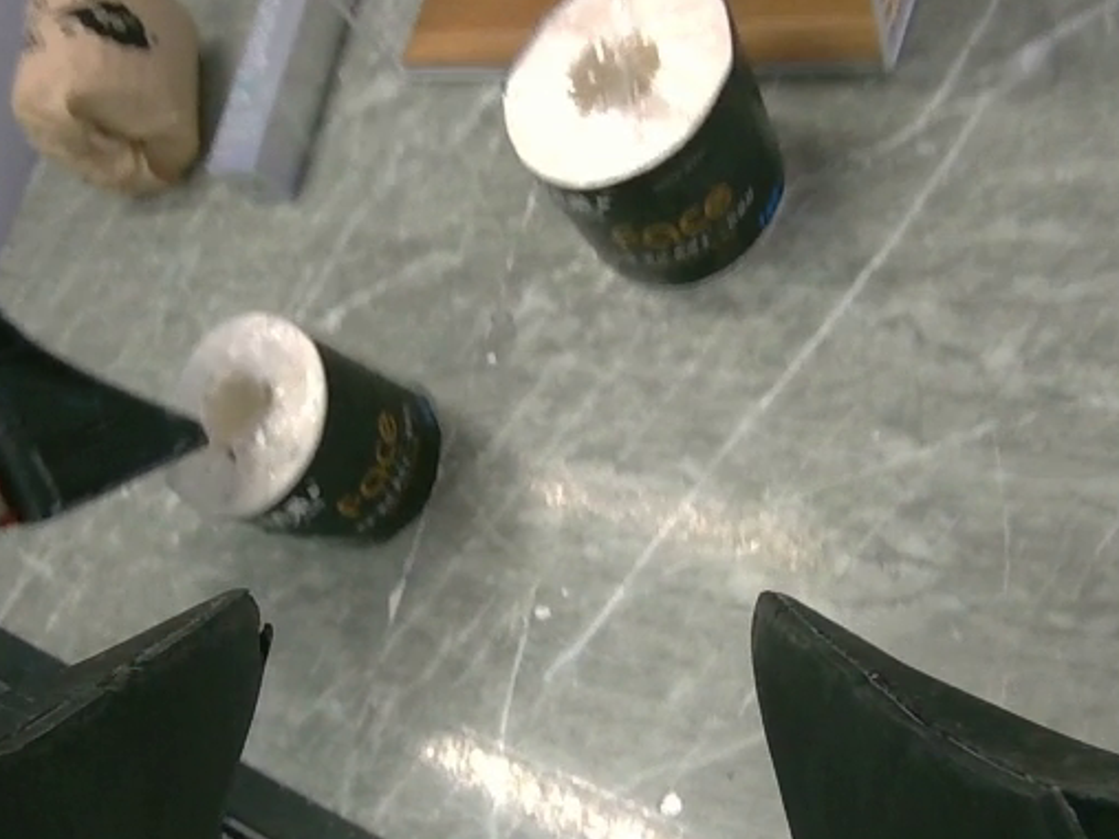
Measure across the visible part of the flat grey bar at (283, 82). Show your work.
Physical size: about 6.0 cm
Endpoints: (236, 68), (326, 96)
Apparent size = sqrt((326 - 236)^2 + (96 - 68)^2) = 94 px
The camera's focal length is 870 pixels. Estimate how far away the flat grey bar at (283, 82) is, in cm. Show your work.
Distance = focal length * physical size / apparent size = 870 * 6.0 / 94 = 55.5 cm
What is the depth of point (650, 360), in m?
0.427
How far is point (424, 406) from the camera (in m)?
0.469
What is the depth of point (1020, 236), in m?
0.362
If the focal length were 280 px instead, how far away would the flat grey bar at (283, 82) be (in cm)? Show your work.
Distance = focal length * physical size / apparent size = 280 * 6.0 / 94 = 17.9 cm
